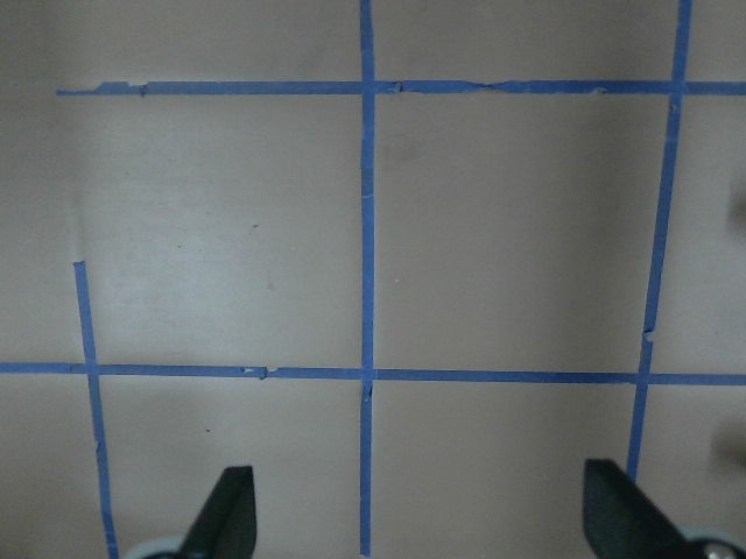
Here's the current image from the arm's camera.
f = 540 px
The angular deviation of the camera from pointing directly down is 14°.
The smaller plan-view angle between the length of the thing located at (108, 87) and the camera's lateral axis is 0°.
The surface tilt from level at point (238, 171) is 0°.
